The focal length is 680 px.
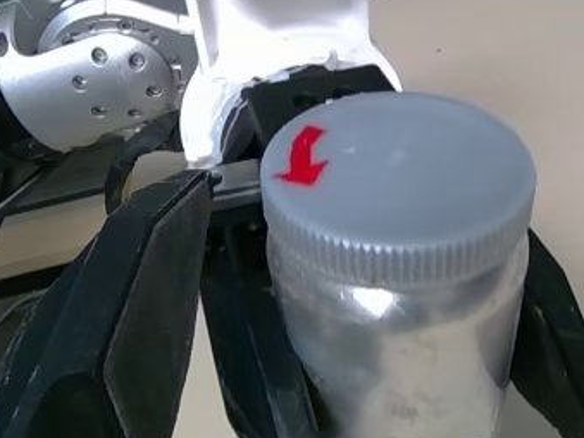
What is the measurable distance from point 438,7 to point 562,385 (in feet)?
1.536

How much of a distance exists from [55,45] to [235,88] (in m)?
0.077

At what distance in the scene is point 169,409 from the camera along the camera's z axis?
0.101 meters

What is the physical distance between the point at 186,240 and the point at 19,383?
0.127 feet

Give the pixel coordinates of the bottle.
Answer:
[395, 261]

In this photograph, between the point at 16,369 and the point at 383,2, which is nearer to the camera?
the point at 16,369

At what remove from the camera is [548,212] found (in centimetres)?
35.5

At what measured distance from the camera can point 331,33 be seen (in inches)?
7.78

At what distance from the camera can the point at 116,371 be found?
0.270 ft

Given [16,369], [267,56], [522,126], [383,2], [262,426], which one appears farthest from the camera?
[383,2]

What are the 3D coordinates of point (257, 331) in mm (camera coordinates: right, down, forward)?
(-7, 23, 143)

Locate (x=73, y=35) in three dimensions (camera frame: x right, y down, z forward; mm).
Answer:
(-74, -62, 231)

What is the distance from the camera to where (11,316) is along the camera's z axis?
110.2cm

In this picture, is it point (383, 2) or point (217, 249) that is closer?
point (217, 249)

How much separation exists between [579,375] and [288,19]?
12.0 centimetres

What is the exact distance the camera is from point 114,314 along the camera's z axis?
8.5cm

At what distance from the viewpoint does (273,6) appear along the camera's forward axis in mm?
185

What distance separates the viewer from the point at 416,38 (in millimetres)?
522
